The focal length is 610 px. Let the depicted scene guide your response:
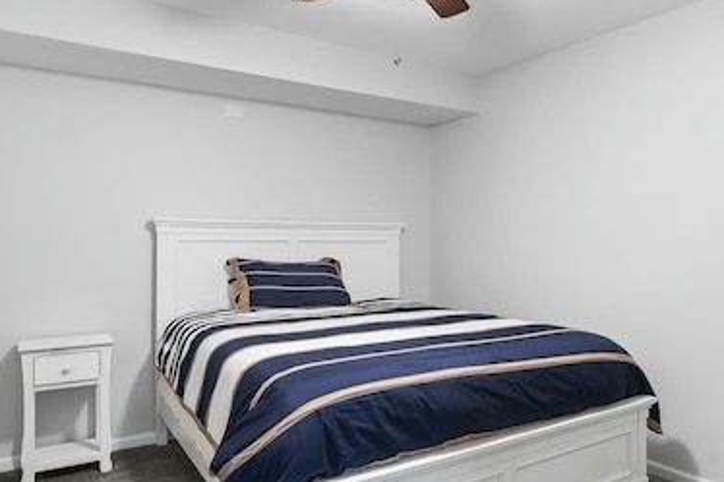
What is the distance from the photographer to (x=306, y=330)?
2.73 meters

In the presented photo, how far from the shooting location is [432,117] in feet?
14.2

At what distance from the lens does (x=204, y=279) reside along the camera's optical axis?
3.77m

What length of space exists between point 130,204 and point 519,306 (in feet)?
7.85

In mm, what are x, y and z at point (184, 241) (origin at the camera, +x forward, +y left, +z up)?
(3732, 1013, -2)

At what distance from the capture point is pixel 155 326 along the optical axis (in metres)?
3.69

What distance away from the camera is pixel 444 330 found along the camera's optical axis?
2.68m

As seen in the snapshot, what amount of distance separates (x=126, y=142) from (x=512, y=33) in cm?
226

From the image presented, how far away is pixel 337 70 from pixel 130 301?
70.3 inches

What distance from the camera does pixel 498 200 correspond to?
156 inches

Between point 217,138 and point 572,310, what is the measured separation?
2390 mm

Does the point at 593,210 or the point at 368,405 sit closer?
the point at 368,405

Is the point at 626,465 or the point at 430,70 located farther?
the point at 430,70

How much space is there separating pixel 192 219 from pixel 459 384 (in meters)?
2.27

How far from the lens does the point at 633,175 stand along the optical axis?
9.87 ft

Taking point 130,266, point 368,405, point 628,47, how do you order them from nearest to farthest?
point 368,405 → point 628,47 → point 130,266

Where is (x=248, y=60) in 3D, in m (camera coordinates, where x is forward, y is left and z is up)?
(3.42, 0.59, 0.97)

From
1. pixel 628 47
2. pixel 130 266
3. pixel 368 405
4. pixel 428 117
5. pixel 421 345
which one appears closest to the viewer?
pixel 368 405

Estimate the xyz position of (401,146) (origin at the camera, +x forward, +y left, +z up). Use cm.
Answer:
(456, -32, 71)

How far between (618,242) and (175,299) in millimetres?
2527

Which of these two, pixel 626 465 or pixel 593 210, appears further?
pixel 593 210

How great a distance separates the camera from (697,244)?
106 inches

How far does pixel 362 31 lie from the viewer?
11.3 feet
